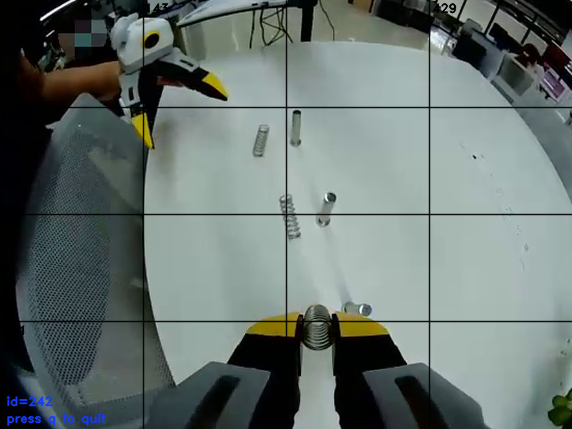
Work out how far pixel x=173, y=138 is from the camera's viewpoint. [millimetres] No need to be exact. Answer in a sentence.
From the look of it, pixel x=173, y=138 is 325 millimetres from the camera.

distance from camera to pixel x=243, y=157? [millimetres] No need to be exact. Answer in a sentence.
The z-distance from the camera to pixel x=243, y=157 is 299 millimetres.

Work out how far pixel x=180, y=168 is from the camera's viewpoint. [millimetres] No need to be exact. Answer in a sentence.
Pixel x=180, y=168 has a depth from the camera of 296 millimetres.

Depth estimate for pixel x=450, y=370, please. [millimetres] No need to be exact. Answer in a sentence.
The depth of pixel x=450, y=370 is 164 millimetres.

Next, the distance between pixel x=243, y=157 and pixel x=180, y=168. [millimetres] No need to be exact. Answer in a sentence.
From pixel x=243, y=157 to pixel x=180, y=168 it is 99 millimetres.

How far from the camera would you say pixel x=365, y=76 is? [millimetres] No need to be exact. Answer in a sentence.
Relative to the camera, pixel x=365, y=76 sits at a depth of 399 millimetres.

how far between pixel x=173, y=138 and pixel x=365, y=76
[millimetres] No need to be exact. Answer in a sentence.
Pixel x=365, y=76 lies at a distance from pixel x=173, y=138 of about 414 millimetres.

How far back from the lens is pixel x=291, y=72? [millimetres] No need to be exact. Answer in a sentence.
The image puts pixel x=291, y=72 at a depth of 399 millimetres.

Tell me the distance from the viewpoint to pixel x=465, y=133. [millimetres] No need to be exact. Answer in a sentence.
The camera sees pixel x=465, y=133 at a depth of 335 millimetres.

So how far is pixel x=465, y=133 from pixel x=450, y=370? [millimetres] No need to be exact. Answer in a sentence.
Pixel x=465, y=133 and pixel x=450, y=370 sit about 455 millimetres from each other.

